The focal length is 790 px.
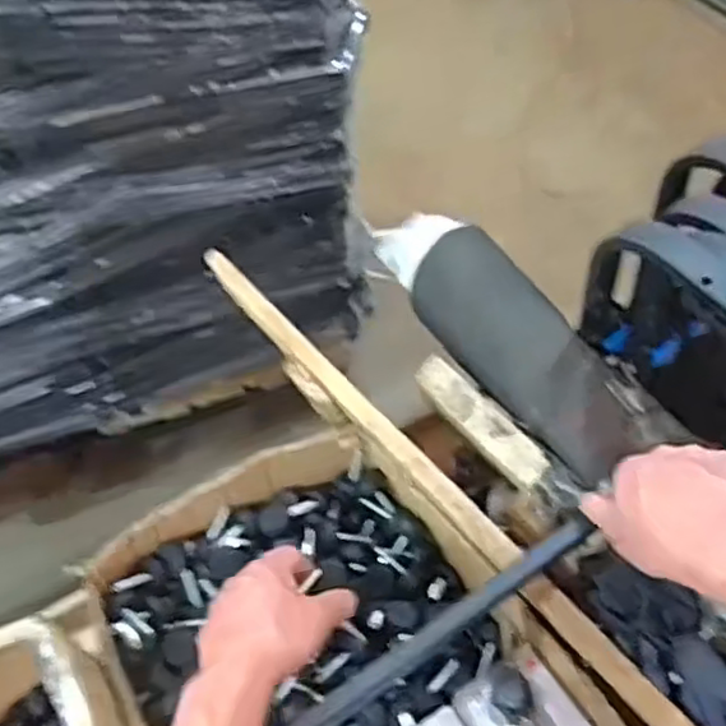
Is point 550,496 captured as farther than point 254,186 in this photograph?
No

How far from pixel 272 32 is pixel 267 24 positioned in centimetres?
1.5

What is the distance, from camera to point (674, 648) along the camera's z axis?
1.994 ft

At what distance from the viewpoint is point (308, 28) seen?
3.534 ft

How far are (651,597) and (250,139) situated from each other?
0.862 m

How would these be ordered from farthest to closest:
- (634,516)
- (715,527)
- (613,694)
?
(613,694) → (634,516) → (715,527)

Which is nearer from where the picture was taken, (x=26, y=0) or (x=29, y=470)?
(x=26, y=0)

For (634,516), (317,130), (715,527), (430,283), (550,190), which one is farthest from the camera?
(550,190)

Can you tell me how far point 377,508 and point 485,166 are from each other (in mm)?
1983

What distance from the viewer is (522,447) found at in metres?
0.767

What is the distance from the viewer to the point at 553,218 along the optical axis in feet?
8.031

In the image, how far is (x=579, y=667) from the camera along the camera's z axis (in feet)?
2.106

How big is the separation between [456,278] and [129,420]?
38.42 inches

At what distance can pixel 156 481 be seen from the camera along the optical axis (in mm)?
1746

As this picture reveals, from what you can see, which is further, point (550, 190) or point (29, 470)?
point (550, 190)

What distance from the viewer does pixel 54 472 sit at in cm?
166.8

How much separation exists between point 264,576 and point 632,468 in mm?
281

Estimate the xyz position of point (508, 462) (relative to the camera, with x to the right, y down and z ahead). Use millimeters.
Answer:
(142, 97, 769)

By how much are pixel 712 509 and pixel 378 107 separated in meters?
2.412

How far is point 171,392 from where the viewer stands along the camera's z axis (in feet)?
5.107

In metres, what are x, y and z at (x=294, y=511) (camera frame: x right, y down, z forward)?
(-0.068, 0.145, 0.779)

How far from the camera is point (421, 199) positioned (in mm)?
2683

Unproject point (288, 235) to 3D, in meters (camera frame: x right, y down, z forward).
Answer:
(-0.129, -0.223, 1.367)
